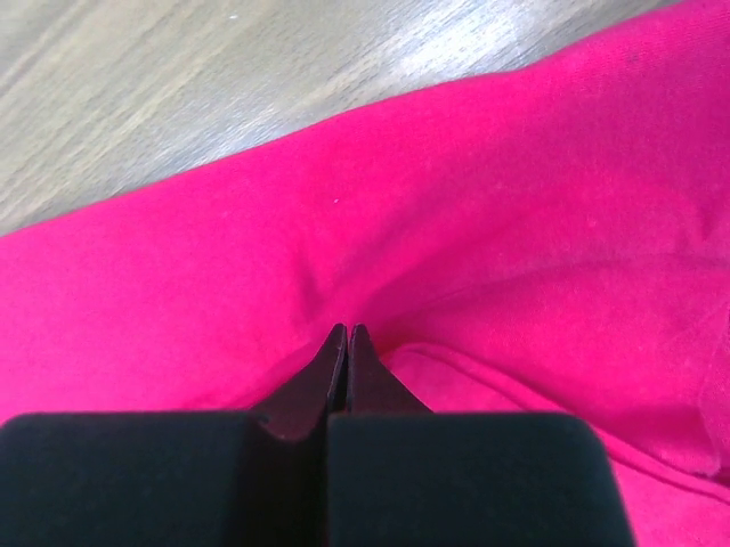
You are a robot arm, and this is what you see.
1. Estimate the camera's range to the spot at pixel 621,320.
Somewhere near 15.4 cm.
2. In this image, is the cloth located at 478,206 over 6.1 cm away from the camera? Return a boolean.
true
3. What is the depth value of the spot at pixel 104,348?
Estimated at 19.2 cm.
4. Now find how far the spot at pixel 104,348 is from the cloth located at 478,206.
16.6 cm or so.
